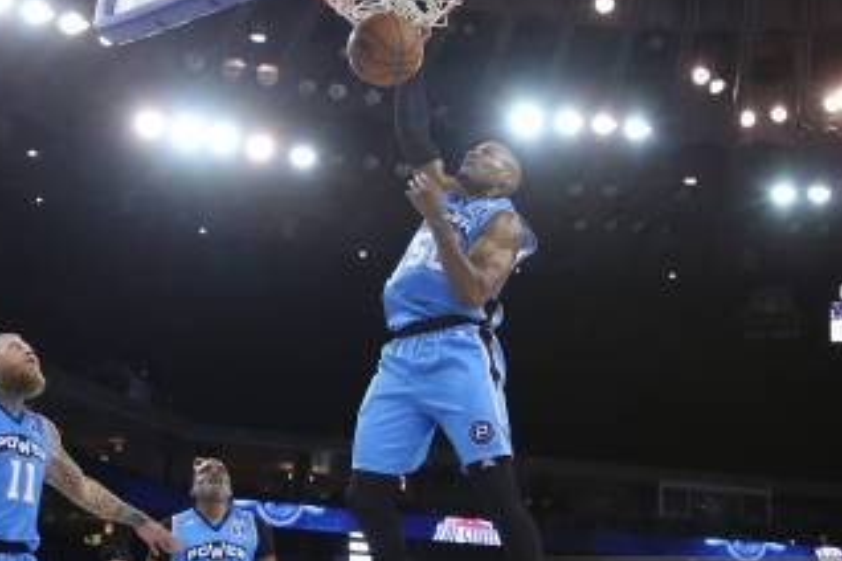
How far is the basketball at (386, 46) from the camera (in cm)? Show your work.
Edge pixels: (345, 51), (424, 51)
Physical size ≈ 27.9 cm
Size in pixels = 424 − 345 = 79 px
Focal length ≈ 1320 px
Distance from the camera = focal length × physical size / size in pixels = 1320 × 27.9 / 79 = 466.2 cm
